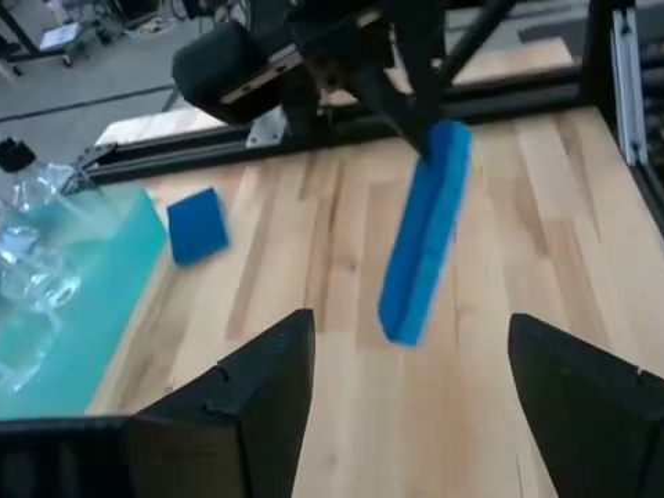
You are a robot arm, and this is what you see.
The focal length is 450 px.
Depth estimate for point x=576, y=168, please. Measure in millimeters.
Answer:
466
How far off is point x=26, y=216 from whoever took this picture (millimeters)?
Answer:
438
Check if point x=655, y=240 is closer to camera than point x=403, y=122. Return a boolean.
Answer:
False
Say the depth of point x=111, y=181. Measure in millimeters.
Answer:
677
Report the depth value at point x=368, y=430. Measure in millimeters.
Answer:
341
I'm wondering how far point x=576, y=168 is from point x=403, y=122. Measure in millimeters.
Answer:
320
